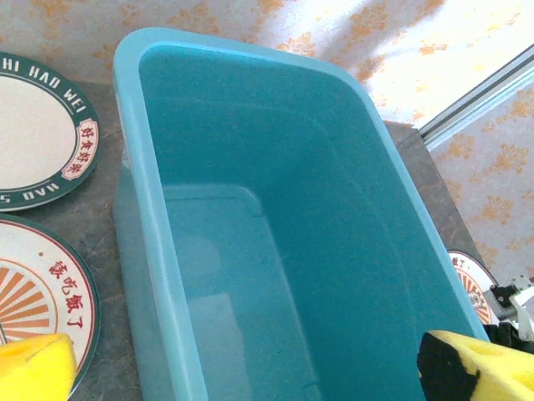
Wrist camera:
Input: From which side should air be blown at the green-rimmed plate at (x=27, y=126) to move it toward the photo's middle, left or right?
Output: left
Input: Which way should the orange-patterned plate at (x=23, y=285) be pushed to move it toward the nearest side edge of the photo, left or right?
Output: left
